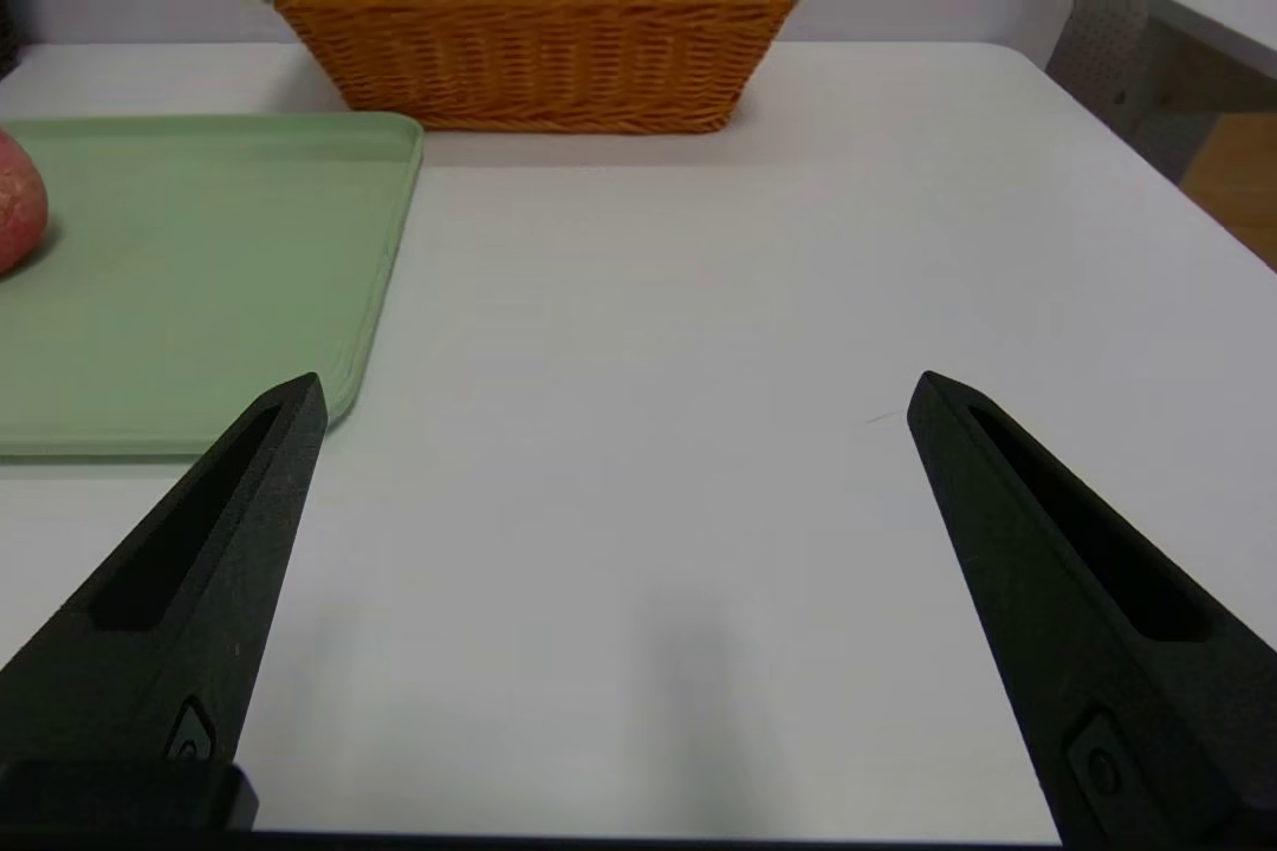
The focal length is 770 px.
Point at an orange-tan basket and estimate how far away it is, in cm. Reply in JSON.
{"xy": [535, 66], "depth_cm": 40.8}
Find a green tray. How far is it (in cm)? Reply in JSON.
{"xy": [193, 293], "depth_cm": 33.4}
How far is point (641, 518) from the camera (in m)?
0.246
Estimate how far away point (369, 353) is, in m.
0.305
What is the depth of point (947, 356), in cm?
30.2
